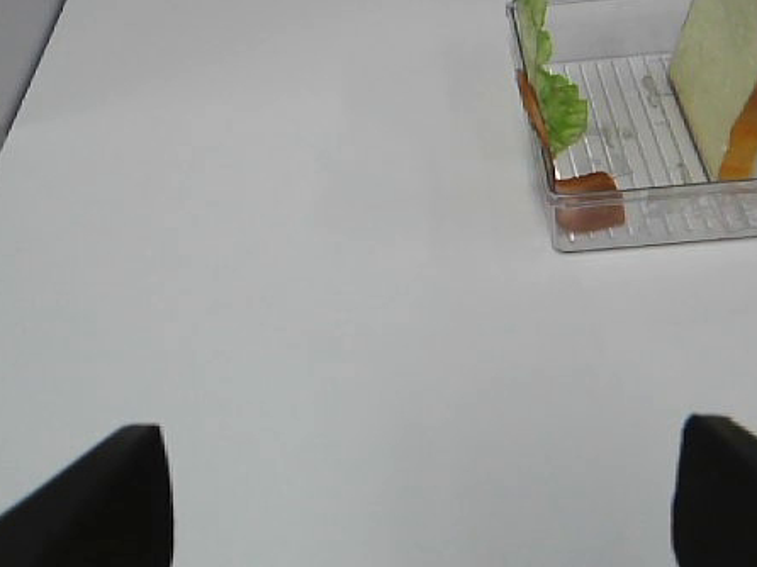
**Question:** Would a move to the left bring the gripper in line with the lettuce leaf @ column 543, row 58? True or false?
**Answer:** False

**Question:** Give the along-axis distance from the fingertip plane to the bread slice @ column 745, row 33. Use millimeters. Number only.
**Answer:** 356

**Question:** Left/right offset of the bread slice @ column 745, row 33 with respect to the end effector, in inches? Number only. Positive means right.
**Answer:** 7.0

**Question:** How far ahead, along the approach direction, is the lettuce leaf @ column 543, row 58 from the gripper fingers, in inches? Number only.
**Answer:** 14.9

